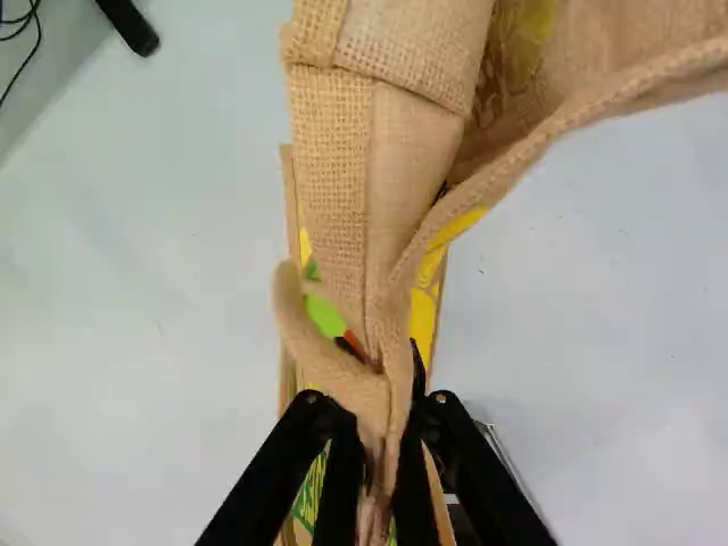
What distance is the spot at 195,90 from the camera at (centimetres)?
Looks like 67.0 cm.

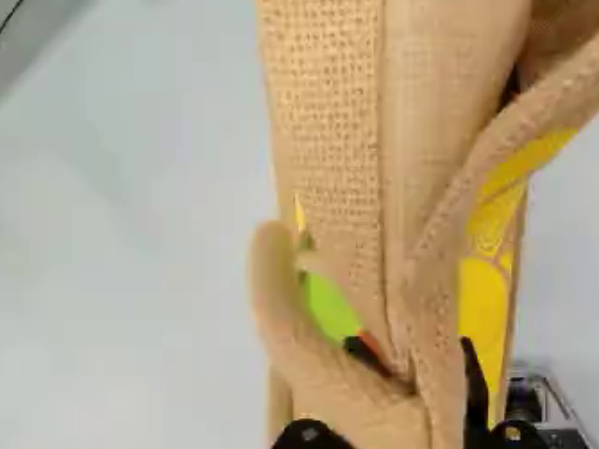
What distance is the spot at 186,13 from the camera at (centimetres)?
Looks like 113.7 cm.

